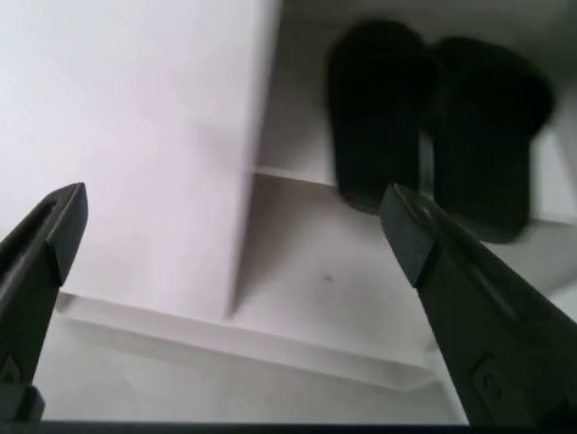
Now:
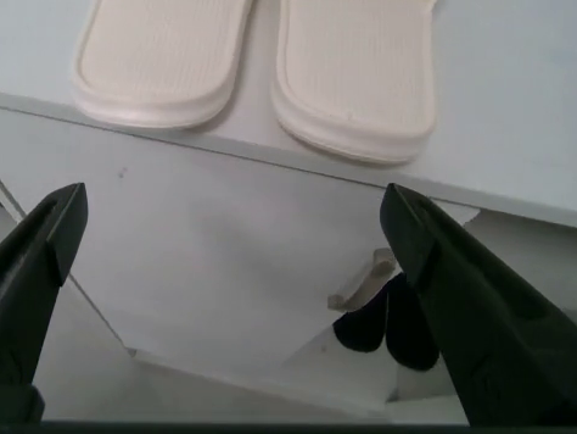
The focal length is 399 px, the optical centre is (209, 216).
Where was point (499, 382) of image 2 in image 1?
on the gripper
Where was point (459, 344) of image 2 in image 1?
on the gripper
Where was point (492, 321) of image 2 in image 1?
on the gripper
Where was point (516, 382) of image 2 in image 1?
on the gripper
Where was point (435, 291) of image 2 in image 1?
on the gripper
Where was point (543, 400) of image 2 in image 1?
on the gripper
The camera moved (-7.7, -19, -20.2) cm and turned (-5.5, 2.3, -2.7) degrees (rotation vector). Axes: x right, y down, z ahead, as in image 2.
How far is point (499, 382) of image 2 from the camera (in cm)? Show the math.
Match in image 1: it moves with the camera, so can't triangulate
Estimated depth ≈ 7.8 cm
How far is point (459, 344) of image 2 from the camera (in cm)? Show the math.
Match in image 1: it moves with the camera, so can't triangulate
Estimated depth ≈ 9.1 cm
